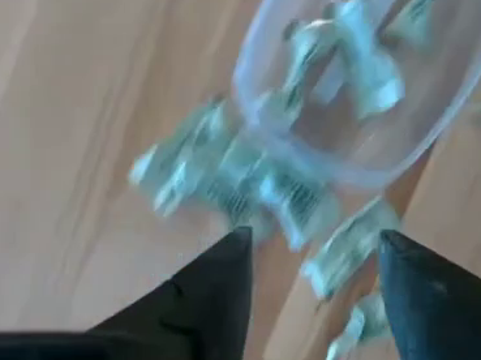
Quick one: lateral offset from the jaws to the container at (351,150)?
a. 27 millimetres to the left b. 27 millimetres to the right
b

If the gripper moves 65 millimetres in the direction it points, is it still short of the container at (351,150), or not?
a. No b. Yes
b

